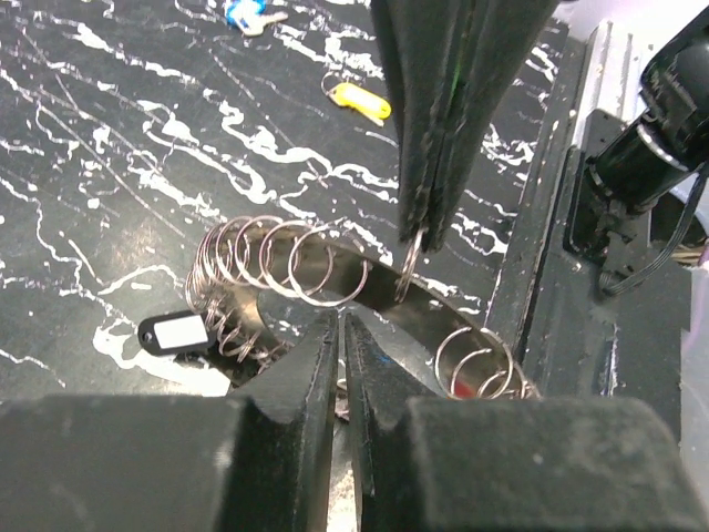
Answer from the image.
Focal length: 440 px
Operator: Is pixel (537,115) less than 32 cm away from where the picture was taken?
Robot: no
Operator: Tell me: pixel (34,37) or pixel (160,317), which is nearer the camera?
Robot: pixel (160,317)
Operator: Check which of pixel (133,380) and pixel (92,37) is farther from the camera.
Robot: pixel (92,37)
